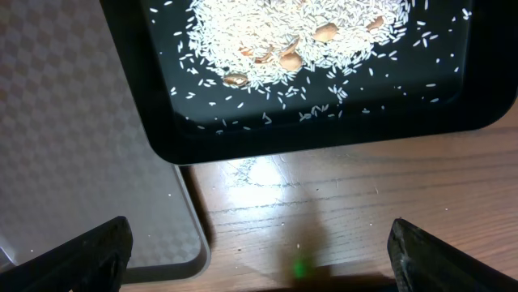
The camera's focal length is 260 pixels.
In this wrist-cam shot, should you move up or down to point straight at the black tray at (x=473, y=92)? Reply in plain English. Answer: Going by the hand-eye camera, the hand must shift toward the black tray up.
Is the black tray to the gripper's left or to its right? Reply in plain English. Answer: From the hand's current position, the black tray is to the right.
Report the distance the black tray lies ahead of the fingertips along the gripper's heading. Reply in plain English. Answer: Only counting the approach direction, the black tray is forward of the fingertip plane by 13.3 cm.
